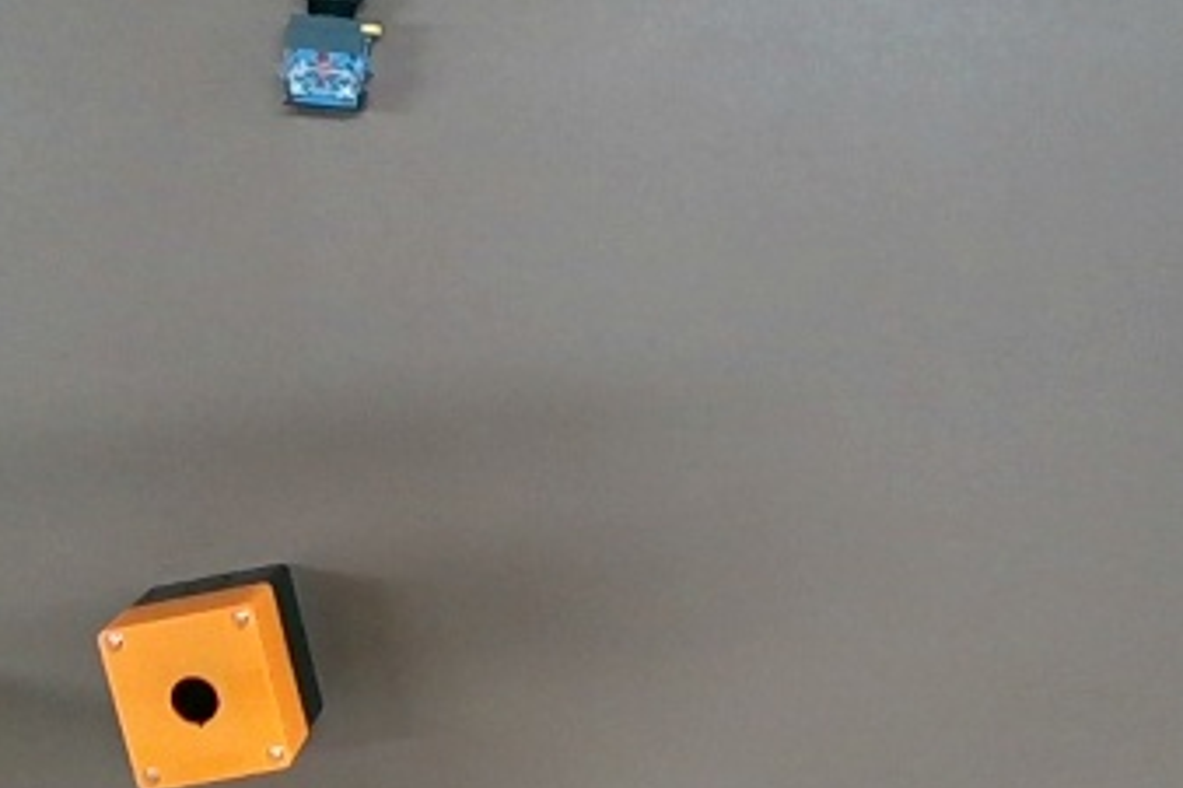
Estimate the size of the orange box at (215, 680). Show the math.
Physical span ≈ 8.9 cm
Opposite edges: (112, 703), (310, 659)
Apparent span = √((310 − 112)² + (703 − 659)²) = 203 px
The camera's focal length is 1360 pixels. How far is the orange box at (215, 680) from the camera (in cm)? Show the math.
Depth = focal length × physical span / apparent span = 1360 × 8.9 / 203 = 59.6 cm
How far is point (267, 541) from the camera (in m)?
0.652
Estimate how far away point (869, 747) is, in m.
0.661
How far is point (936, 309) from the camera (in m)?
0.627
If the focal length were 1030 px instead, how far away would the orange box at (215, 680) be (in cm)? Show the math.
Depth = focal length × physical span / apparent span = 1030 × 8.9 / 203 = 45.2 cm
